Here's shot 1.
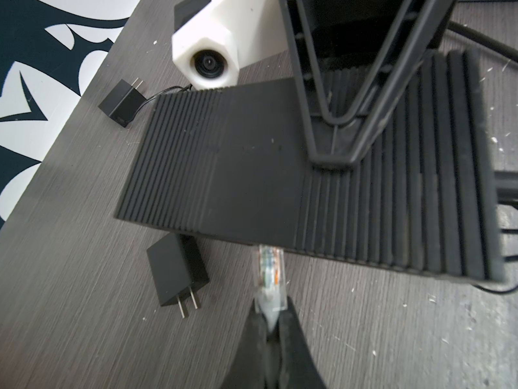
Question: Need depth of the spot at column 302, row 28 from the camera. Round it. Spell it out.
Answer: eight centimetres

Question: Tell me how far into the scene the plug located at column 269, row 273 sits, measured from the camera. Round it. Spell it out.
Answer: eight centimetres

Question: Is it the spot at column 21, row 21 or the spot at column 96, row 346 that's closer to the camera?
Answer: the spot at column 96, row 346

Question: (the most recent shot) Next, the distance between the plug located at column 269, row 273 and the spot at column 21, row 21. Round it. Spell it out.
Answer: fifty-one centimetres

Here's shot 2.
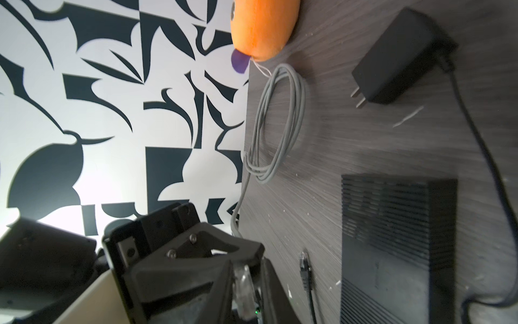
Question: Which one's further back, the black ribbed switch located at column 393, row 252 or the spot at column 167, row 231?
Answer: the spot at column 167, row 231

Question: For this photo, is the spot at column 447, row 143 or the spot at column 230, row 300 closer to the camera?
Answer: the spot at column 230, row 300

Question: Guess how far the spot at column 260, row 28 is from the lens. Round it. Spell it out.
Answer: twenty-five centimetres

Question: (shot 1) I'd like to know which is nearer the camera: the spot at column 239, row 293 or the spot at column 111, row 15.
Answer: the spot at column 239, row 293

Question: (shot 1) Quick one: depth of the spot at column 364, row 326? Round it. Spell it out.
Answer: fifteen centimetres

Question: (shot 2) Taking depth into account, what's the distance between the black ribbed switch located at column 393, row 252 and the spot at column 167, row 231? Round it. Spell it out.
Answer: seventeen centimetres

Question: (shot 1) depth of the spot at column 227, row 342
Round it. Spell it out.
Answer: eighteen centimetres

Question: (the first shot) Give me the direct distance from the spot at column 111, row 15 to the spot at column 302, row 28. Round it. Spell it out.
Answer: fifty-three centimetres

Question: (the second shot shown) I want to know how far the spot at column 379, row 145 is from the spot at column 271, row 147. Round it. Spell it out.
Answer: twenty-three centimetres

